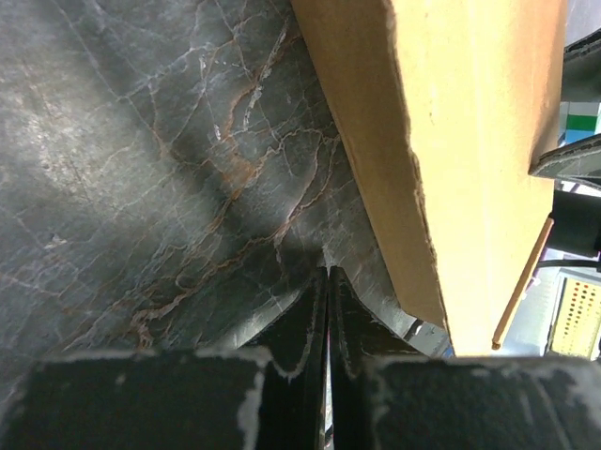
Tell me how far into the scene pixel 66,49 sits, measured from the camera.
Depth: 7.9cm.
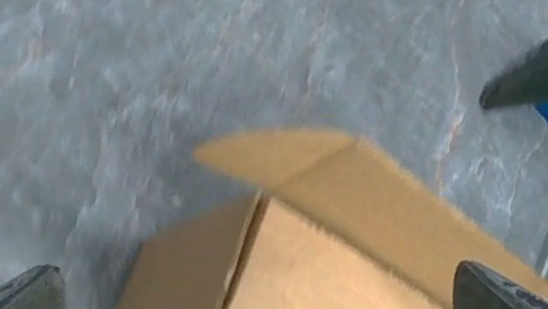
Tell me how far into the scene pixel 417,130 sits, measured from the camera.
Depth: 45.9cm.
